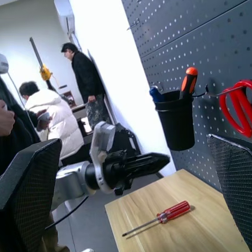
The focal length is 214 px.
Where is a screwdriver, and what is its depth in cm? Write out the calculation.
Pixel: (160, 217)
Endpoints: (123, 236), (190, 204)
Size in pixels = sqrt((190 - 123)^2 + (236 - 204)^2) = 74 px
Actual size ≈ 18.3 cm
Depth = focal length * actual size / size in pixels = 214 * 18.3 / 74 = 52.9 cm
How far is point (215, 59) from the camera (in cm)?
37.6
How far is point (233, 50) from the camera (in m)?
0.333
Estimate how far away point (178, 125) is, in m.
0.435
